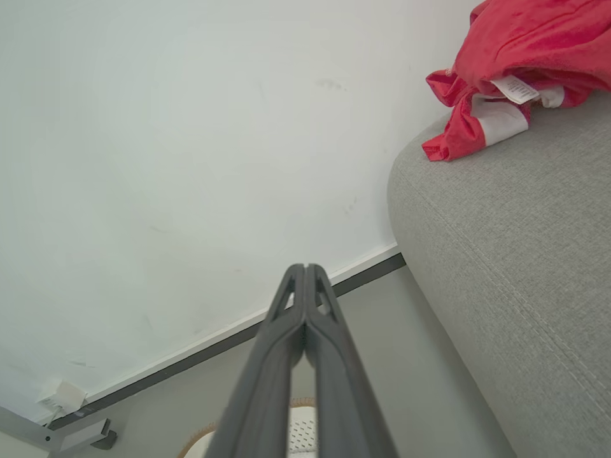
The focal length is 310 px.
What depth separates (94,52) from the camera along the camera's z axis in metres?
0.478

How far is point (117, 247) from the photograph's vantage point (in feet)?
2.118

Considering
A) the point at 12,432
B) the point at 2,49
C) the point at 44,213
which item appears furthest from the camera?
the point at 12,432

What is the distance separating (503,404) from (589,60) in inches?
10.19

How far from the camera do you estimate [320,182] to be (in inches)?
24.18

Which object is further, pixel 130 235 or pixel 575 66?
pixel 130 235

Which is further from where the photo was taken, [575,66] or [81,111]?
[81,111]

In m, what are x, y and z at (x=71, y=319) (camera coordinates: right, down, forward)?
(-0.574, 0.220, 0.730)

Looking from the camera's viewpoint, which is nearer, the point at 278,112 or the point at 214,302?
the point at 278,112

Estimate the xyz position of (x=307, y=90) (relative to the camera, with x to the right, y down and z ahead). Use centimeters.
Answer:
(0.1, -23.0, 53.2)

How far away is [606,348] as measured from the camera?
0.510ft

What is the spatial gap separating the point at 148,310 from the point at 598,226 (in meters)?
0.817

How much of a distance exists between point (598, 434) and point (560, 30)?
0.264 metres

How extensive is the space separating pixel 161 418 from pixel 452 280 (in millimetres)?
828

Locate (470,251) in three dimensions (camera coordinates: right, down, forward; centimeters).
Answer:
(14.2, 2.0, 26.4)

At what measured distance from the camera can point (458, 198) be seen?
30.4 cm

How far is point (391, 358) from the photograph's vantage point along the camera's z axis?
575mm

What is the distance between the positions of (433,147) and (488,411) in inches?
15.45

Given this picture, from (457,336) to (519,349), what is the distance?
4.02 inches

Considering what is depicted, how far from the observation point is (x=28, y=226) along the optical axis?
0.605 metres

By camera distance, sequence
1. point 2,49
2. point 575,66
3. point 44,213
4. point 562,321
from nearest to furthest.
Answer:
point 562,321, point 575,66, point 2,49, point 44,213

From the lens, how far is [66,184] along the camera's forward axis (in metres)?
0.571

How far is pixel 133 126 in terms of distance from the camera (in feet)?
1.756
